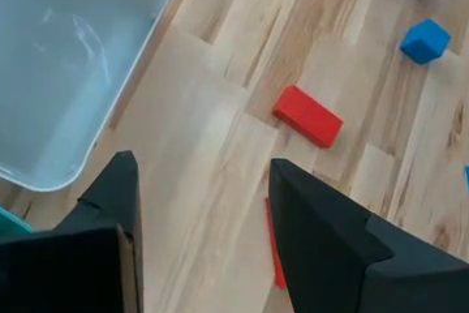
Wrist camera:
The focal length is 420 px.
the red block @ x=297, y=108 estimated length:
64 millimeters
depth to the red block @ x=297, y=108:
385 millimeters
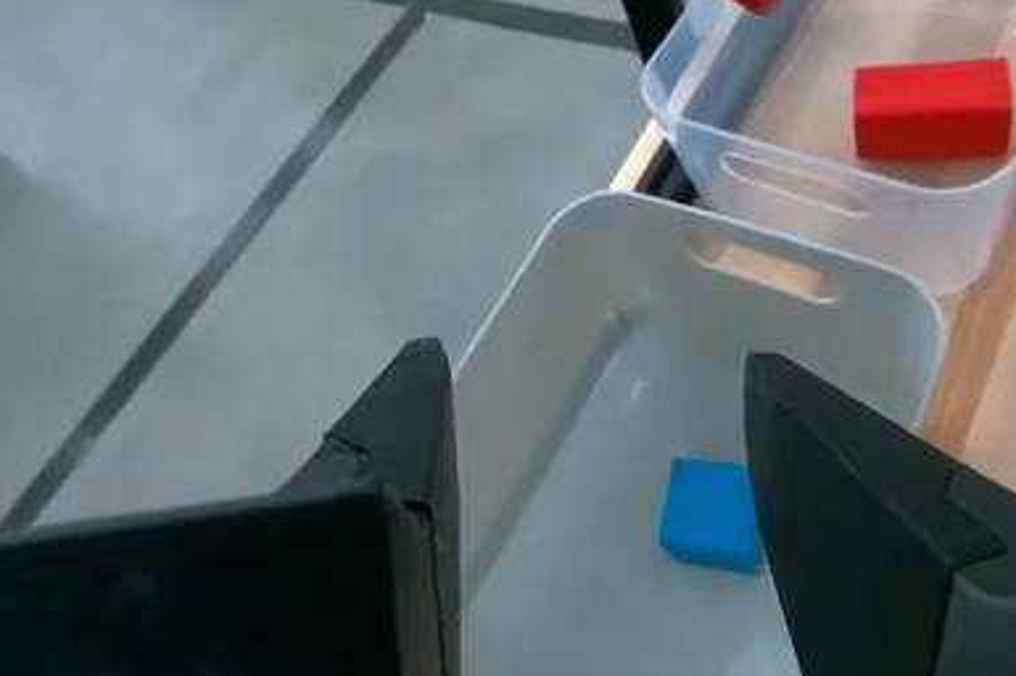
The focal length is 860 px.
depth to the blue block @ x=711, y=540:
276 millimeters
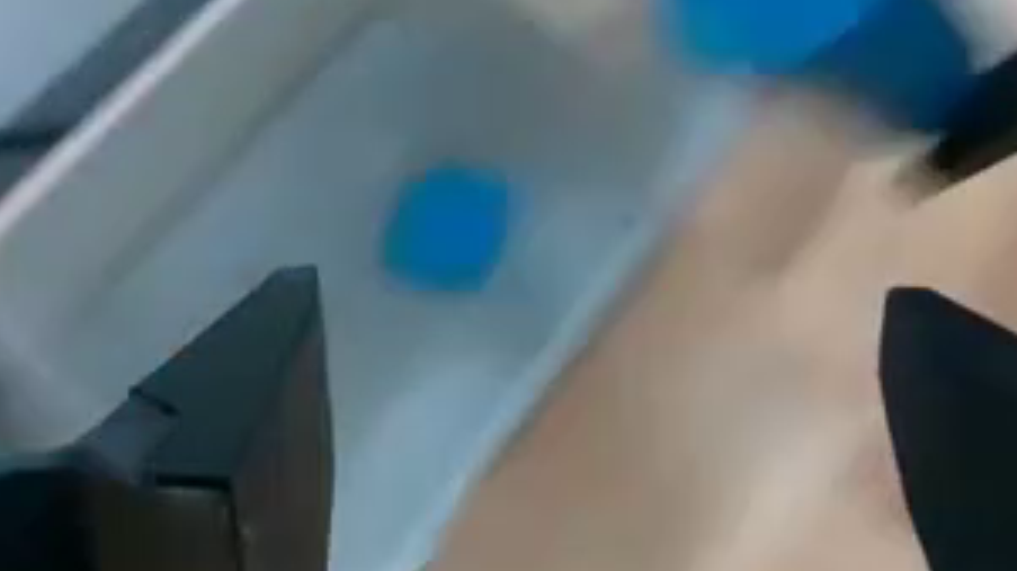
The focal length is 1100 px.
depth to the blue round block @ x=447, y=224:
352 millimeters
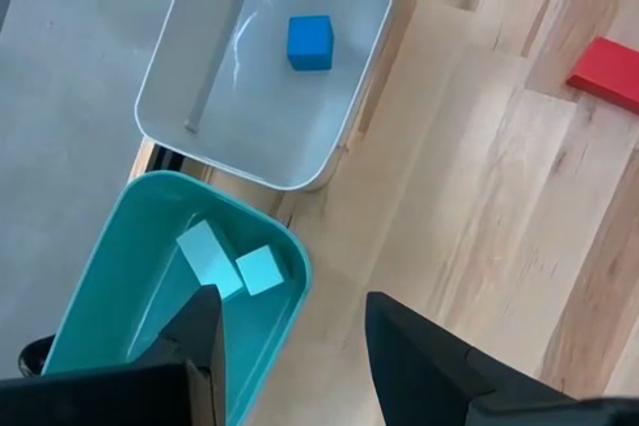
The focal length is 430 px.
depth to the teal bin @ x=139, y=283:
350 millimeters
